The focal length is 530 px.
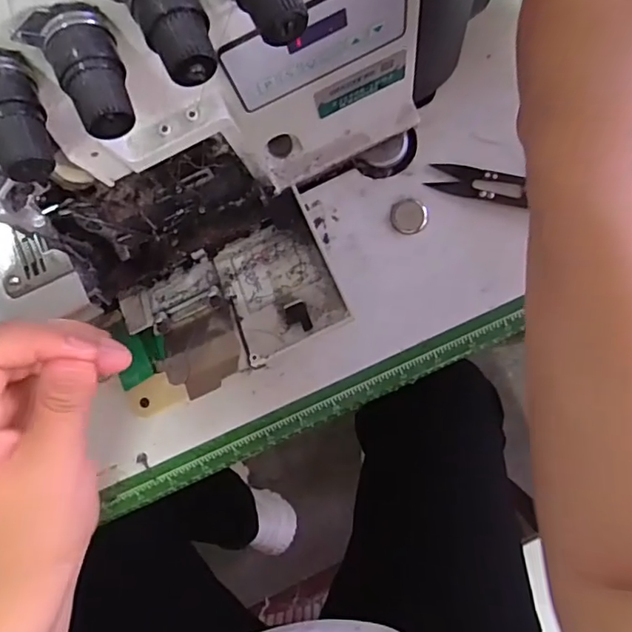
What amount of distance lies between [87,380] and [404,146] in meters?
0.25

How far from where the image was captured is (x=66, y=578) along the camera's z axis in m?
0.25

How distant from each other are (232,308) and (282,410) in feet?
0.26

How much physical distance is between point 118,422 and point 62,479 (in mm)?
151

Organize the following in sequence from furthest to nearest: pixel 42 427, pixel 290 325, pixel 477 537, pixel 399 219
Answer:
pixel 477 537, pixel 399 219, pixel 290 325, pixel 42 427

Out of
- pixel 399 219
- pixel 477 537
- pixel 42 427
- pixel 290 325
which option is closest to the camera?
pixel 42 427

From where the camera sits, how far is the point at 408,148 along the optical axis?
1.185ft

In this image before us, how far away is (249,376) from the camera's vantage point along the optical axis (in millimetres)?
358

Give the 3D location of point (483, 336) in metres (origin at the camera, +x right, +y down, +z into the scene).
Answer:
(0.113, 0.014, 0.358)

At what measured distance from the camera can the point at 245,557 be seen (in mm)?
1089

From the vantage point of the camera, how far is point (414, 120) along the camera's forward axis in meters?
0.35

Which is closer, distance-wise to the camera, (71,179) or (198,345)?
(71,179)

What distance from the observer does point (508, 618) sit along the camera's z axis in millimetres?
423

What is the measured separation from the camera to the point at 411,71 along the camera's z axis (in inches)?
12.34

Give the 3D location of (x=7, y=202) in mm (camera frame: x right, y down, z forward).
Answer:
(-142, -52, 246)

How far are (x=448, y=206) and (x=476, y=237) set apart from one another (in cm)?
2.8

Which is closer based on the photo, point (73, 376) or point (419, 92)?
point (73, 376)

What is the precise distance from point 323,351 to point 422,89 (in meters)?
0.18

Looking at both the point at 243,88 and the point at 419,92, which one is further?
the point at 419,92

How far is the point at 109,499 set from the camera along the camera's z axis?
0.37 meters

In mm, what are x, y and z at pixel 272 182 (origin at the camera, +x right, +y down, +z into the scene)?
(-29, -90, 358)

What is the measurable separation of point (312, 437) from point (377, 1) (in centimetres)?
94.5

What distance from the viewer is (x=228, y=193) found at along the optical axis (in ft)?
1.10
